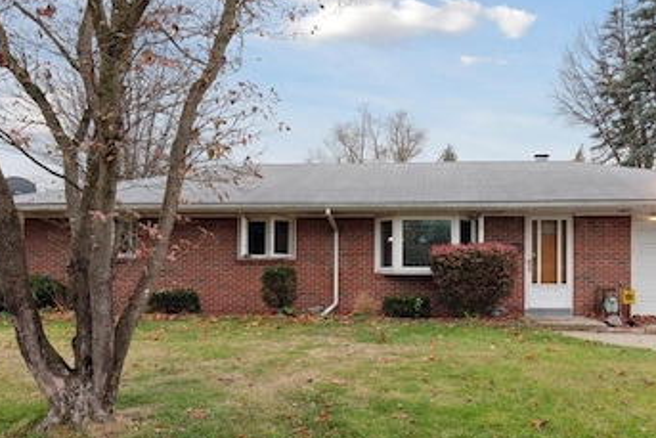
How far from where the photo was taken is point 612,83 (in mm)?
26423

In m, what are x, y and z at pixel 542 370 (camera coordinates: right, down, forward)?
(2.36, 1.66, 5.80)

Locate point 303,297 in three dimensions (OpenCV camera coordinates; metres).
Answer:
(-0.48, 1.72, 12.12)

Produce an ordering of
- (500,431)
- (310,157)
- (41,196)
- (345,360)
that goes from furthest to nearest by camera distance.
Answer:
1. (310,157)
2. (41,196)
3. (345,360)
4. (500,431)

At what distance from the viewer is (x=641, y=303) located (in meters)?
10.8

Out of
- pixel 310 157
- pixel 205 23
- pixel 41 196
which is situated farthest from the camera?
pixel 310 157

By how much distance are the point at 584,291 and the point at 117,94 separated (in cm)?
968

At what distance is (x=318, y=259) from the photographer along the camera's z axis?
12.2 meters

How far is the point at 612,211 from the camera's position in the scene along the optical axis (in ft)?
35.2

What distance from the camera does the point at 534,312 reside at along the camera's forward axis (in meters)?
11.0

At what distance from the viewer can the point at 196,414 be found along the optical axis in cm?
466

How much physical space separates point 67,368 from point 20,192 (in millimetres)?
15070

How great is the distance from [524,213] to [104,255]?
29.2 ft

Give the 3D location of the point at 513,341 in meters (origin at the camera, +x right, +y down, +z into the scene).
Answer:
(2.73, 1.79, 7.80)

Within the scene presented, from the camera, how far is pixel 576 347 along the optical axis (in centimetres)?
735

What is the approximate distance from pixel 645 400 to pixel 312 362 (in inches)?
142

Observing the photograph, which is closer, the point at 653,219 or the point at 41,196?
the point at 653,219

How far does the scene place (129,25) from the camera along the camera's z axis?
4.50m

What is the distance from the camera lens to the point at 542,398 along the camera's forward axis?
186 inches

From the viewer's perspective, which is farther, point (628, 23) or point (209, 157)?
point (628, 23)

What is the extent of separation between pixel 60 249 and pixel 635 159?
77.1 feet

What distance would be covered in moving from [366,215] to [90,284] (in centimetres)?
806

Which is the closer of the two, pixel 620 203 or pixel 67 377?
pixel 67 377
